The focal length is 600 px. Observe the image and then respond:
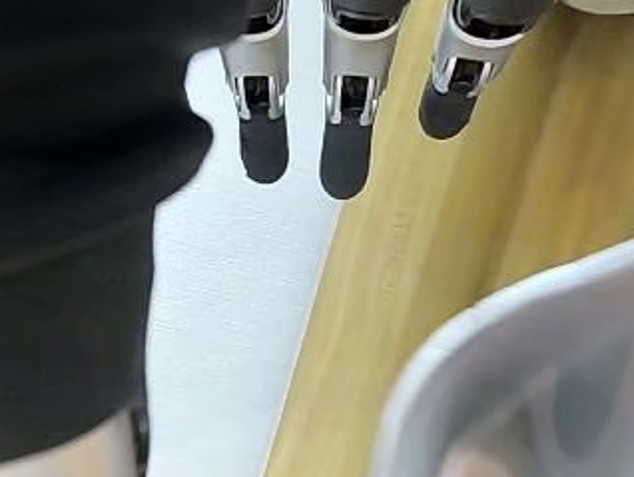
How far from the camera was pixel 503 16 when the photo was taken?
0.323ft

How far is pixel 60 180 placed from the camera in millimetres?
52

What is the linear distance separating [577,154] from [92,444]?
20.4cm

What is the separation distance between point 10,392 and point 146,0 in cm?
3.9

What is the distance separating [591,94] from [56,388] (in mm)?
211

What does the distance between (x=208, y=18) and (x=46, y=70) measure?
17mm

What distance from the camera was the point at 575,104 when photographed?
0.749ft

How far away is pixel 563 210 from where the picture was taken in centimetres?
22.9

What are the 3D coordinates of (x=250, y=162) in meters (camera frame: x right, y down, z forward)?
(-0.018, -0.020, 0.159)

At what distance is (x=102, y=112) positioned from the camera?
5.3 cm

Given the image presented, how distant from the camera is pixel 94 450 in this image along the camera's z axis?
6.6cm

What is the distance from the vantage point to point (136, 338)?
67 millimetres

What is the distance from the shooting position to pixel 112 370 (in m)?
0.07

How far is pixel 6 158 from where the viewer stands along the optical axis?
0.05 metres

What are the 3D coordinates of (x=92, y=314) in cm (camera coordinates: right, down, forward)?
(-2.2, 0.8, 6.0)

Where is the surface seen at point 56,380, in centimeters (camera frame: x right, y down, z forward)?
(-2.6, 1.4, 6.0)
